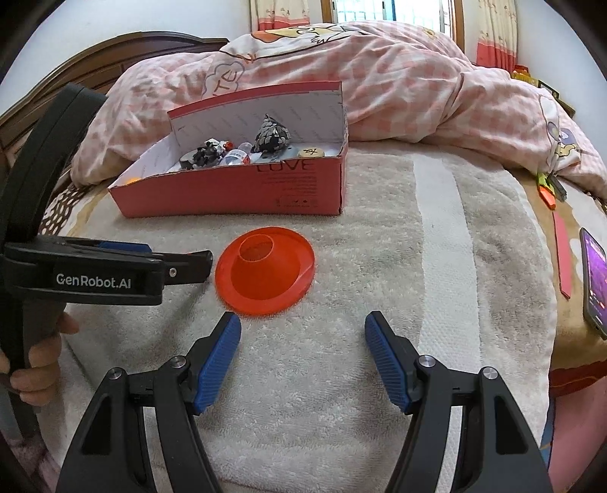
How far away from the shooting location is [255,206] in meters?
0.19

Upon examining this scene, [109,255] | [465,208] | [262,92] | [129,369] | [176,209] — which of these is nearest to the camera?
[109,255]

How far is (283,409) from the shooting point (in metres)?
0.10

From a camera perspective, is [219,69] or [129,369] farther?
[219,69]

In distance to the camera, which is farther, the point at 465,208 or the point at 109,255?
the point at 465,208

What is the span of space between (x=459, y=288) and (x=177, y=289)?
0.21 m

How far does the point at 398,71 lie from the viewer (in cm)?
21.5

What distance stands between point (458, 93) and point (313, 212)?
10.83 inches

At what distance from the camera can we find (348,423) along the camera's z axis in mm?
91

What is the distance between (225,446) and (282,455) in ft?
0.10

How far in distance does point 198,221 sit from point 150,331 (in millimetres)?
115

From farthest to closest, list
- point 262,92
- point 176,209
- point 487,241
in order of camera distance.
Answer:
point 262,92
point 176,209
point 487,241

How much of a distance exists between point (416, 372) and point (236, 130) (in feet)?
1.16

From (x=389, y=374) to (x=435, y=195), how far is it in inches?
7.29

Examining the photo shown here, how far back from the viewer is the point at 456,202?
7.32 inches

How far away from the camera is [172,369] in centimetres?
6.6

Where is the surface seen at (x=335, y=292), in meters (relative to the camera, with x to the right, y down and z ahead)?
(0.019, 0.023, 0.143)

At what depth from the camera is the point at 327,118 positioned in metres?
0.27

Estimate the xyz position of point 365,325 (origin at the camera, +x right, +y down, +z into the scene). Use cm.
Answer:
(3.2, 3.7, 11.6)

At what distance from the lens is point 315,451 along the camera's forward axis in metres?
0.08

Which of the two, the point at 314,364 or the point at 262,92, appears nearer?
the point at 314,364

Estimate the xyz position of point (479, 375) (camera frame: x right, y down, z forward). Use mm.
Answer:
(66, 45, 60)

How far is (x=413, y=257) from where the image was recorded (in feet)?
0.50
